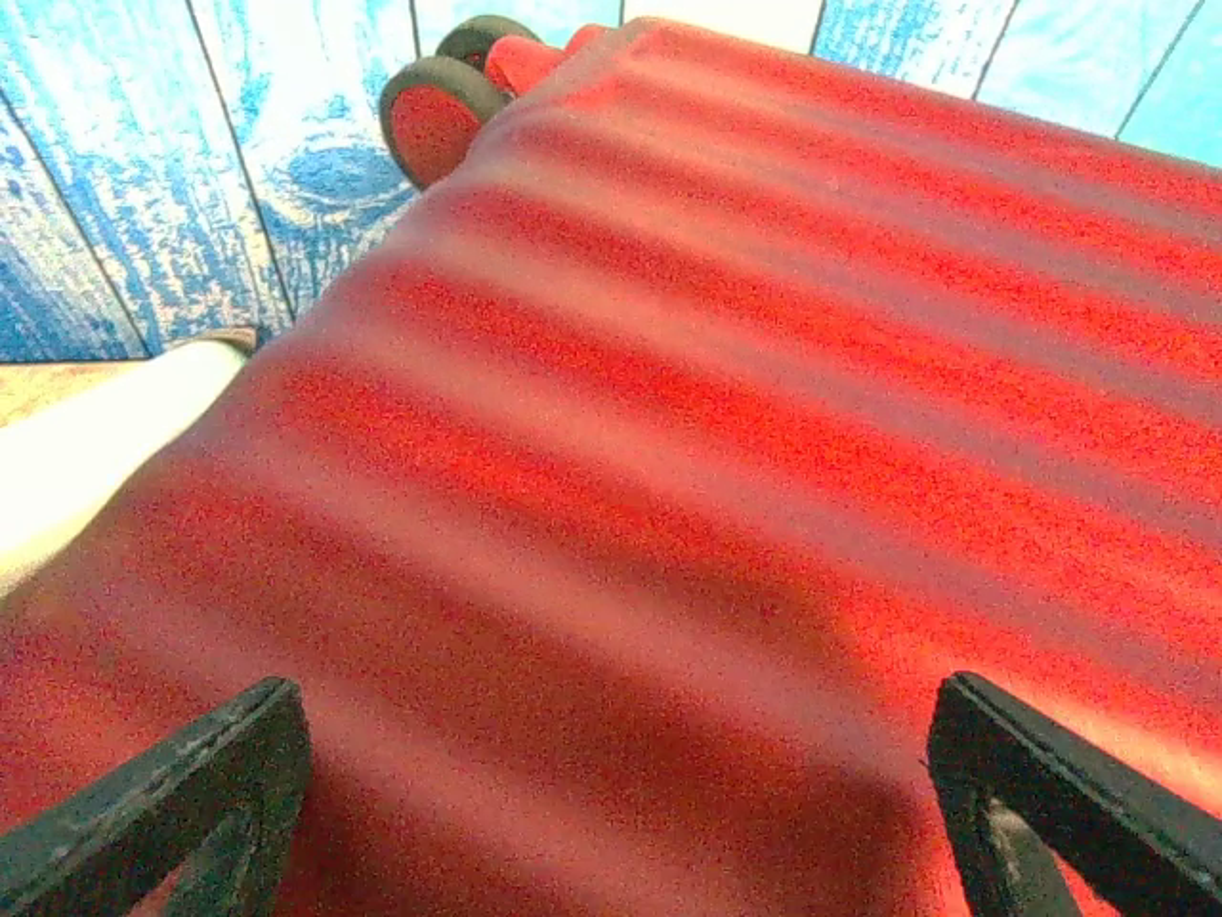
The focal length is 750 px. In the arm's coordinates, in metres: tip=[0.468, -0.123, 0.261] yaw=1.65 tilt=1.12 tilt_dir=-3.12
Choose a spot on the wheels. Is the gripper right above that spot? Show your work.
Wheels: pixel (436, 115)
Going straight down, the gripper lands at: (614, 736)
Gap right in the picture ≈ -0.057 m
Gap up in the picture ≈ 0.214 m
Picture right, in the arm's axes = (cos(yaw), sin(yaw)) = (cos(1.65), sin(1.65)) = (-0.079, 0.997)
Picture up, in the arm's axes = (-sin(yaw), cos(yaw)) = (-0.997, -0.079)
Move = gap right × picture right + gap up × picture up = -0.057 × (-0.079, 0.997) + 0.214 × (-0.997, -0.079) = (-0.209, -0.074) m
Target = tip + move = (0.468, -0.123) + (-0.209, -0.074) = (0.259, -0.197) m
Length of the move = √((-0.209)² + (-0.074)²) = 0.222 m
Lined up (within 0.02 m)? 0.222 ≥ 0.02, so no
